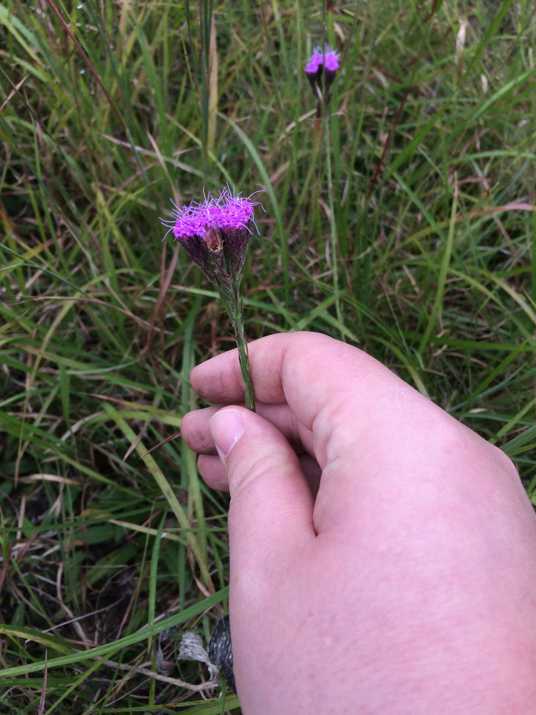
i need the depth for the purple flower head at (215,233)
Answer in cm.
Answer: 17.9
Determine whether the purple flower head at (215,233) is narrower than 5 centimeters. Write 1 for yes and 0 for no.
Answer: 1
